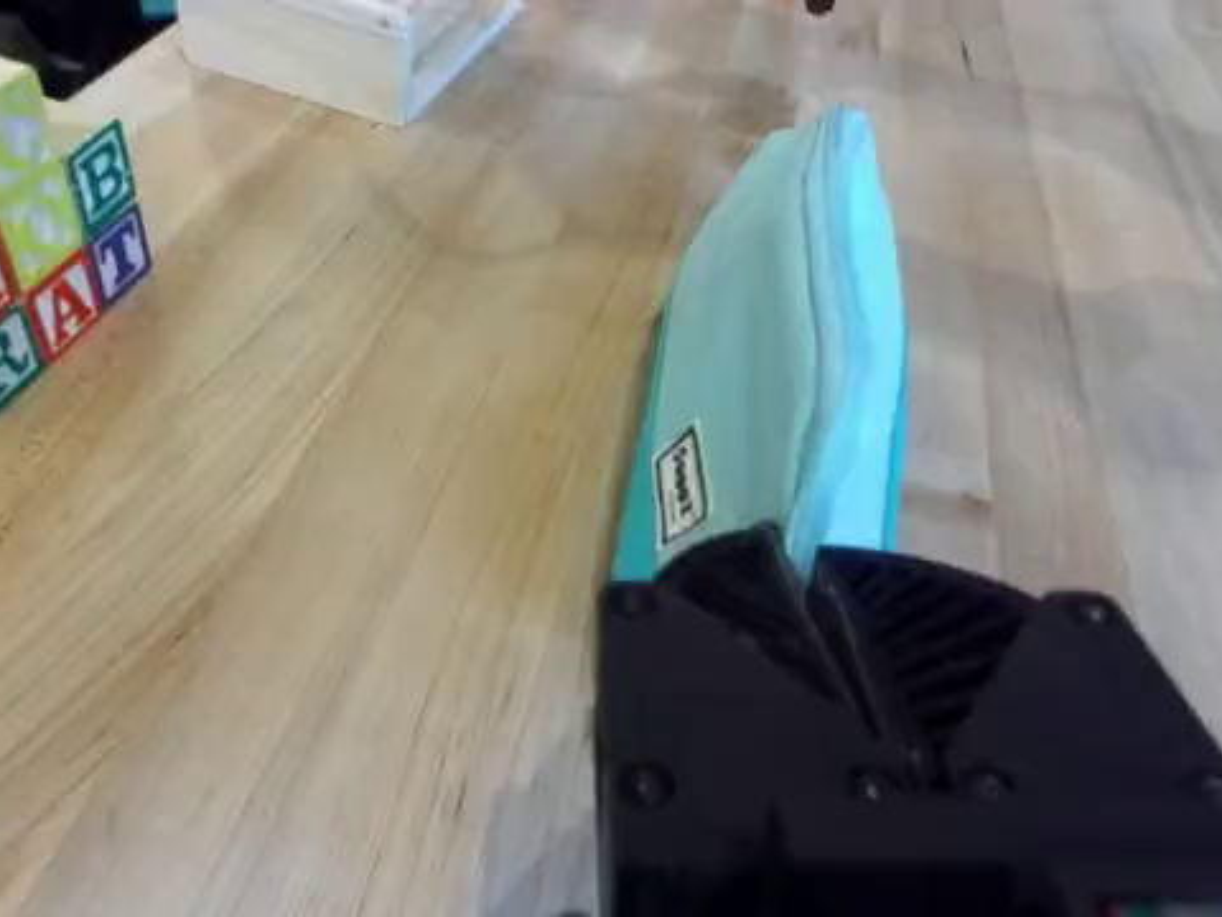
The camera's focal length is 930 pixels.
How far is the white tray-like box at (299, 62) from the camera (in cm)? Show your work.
True size: about 13.1 cm
Edge pixels: (194, 62), (469, 62)
Size in pixels = 469 - 194 = 275 px
Distance from the camera = focal length * true size / size in pixels = 930 * 13.1 / 275 = 44.3 cm
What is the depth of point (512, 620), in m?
0.266
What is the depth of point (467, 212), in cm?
39.6
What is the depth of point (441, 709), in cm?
24.4
